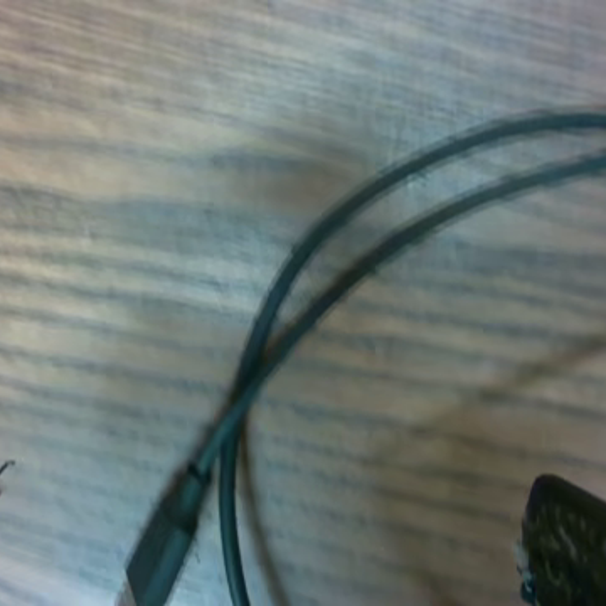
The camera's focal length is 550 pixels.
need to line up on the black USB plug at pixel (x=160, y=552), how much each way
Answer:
Left 2.7 centimeters, down 4.8 centimeters.
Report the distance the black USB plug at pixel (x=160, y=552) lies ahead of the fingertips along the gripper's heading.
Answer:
Roughly 3.0 centimeters.
